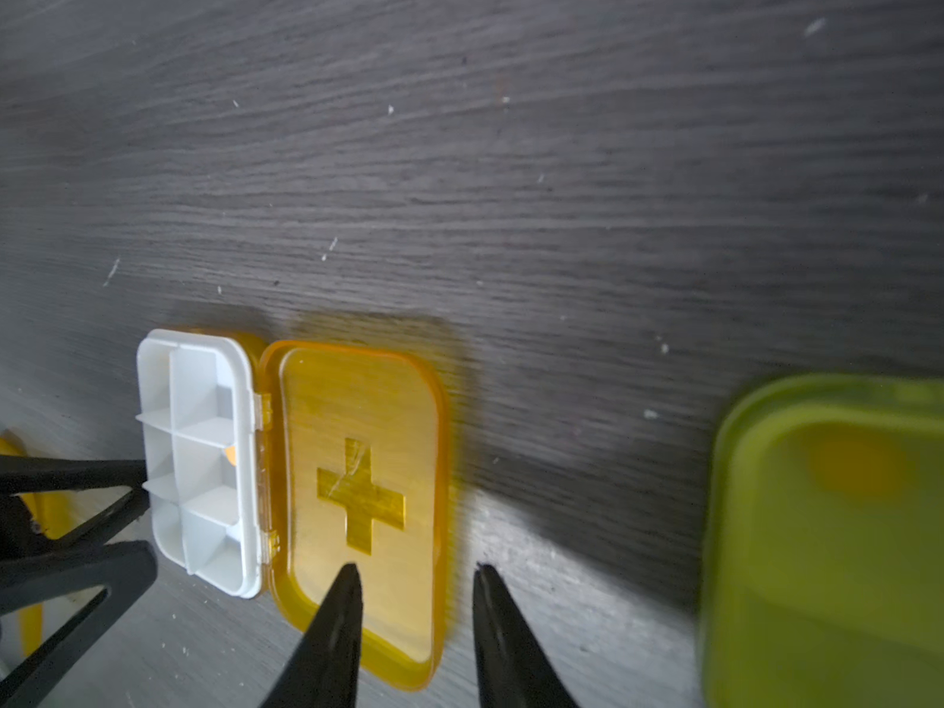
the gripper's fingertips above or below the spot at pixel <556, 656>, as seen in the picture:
above
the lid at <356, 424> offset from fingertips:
0.025 m to the left, 0.011 m up, 0.044 m forward
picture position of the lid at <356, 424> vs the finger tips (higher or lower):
higher
